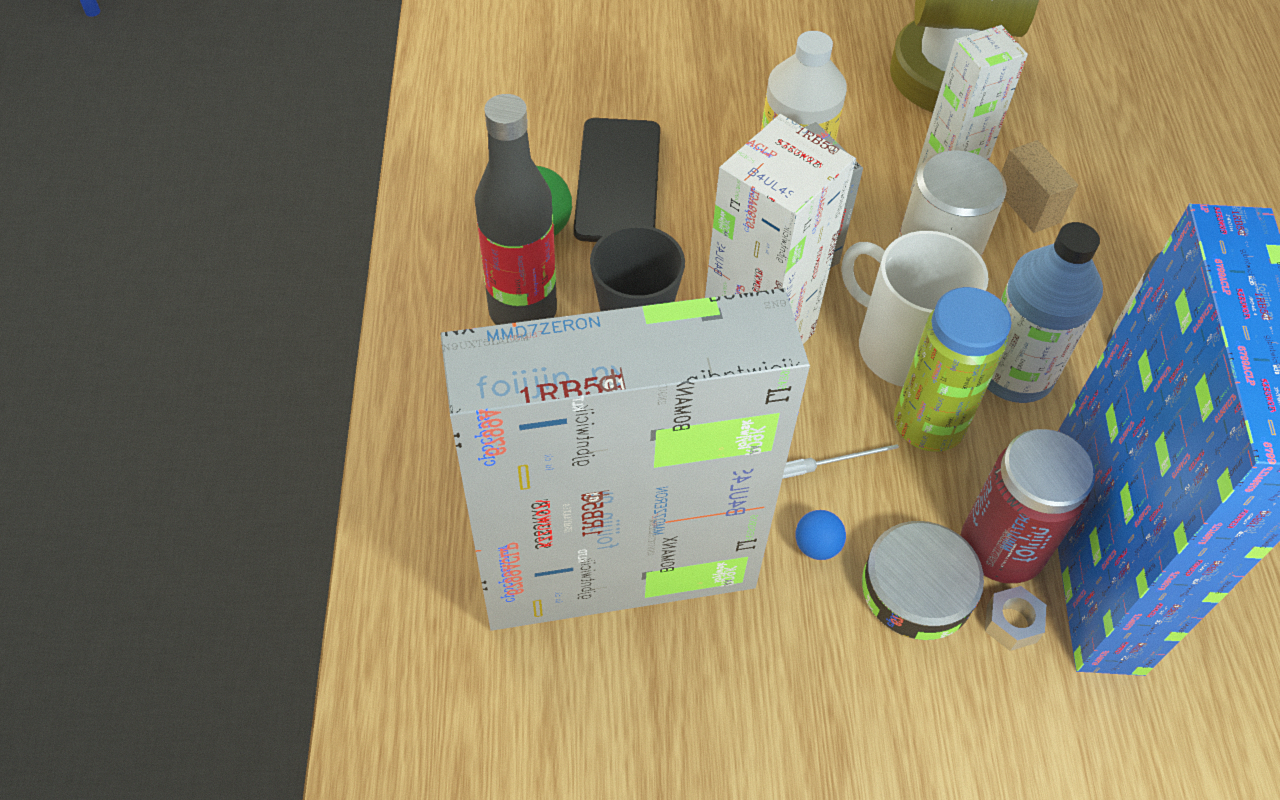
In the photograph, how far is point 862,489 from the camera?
988 millimetres

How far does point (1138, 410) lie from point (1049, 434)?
69 mm

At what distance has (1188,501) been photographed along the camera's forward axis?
73.6 centimetres

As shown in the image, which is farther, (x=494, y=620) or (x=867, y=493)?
(x=867, y=493)

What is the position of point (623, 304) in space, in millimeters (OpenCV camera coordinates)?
(-13, -76, 989)

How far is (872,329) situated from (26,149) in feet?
5.920

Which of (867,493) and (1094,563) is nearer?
(1094,563)

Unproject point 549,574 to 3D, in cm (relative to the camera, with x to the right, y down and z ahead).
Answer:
(-6.2, 12.0, 85.3)

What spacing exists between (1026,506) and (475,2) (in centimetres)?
79.4

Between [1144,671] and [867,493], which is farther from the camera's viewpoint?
[867,493]

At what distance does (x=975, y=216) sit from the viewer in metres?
1.011

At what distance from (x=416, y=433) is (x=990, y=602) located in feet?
1.532

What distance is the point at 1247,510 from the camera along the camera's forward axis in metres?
0.699

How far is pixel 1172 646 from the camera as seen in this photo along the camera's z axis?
2.822ft

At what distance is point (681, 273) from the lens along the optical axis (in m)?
0.993

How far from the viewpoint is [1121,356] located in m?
0.854

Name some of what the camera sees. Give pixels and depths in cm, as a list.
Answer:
- jar (1028,504): 85.1 cm
- phone (616,176): 115.7 cm

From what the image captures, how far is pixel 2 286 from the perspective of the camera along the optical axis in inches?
80.69
